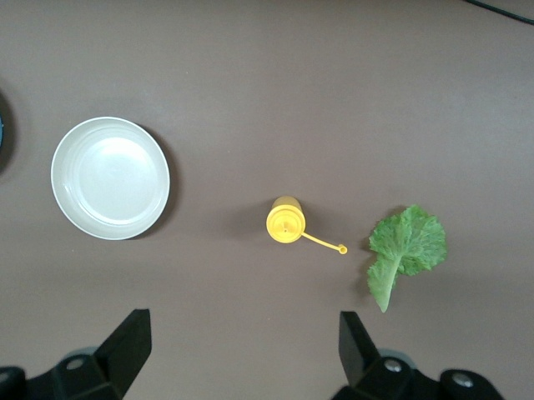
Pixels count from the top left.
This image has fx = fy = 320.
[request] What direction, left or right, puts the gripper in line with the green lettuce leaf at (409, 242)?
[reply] From what I can see, right.
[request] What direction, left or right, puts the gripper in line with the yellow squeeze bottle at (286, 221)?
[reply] From what I can see, right.
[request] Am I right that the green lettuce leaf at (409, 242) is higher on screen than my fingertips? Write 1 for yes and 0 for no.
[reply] 1.
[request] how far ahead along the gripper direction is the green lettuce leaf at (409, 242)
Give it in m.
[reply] Approx. 0.335 meters.
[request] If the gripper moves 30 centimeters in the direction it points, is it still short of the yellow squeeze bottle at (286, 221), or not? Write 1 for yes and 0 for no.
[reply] 0
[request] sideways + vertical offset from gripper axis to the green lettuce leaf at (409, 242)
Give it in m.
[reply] Move 0.233 meters to the right and 0.043 meters down.
